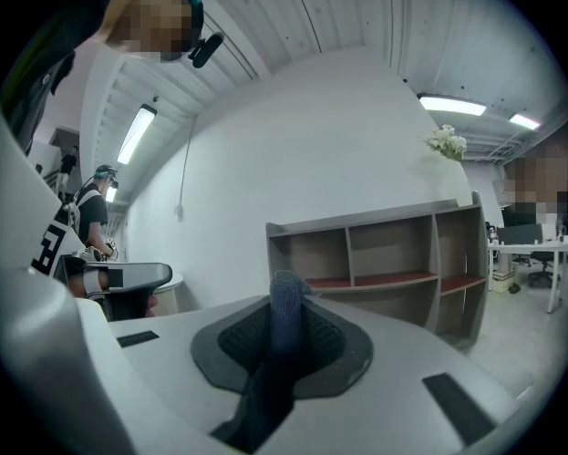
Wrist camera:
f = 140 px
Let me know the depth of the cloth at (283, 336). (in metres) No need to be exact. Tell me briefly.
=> The depth is 0.08 metres.
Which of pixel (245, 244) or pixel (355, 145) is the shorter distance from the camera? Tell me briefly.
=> Pixel (355, 145) is in front.
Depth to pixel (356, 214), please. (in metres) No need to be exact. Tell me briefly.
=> About 0.52 metres from the camera.
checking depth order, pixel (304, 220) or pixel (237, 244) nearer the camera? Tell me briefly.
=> Looks like pixel (304, 220).
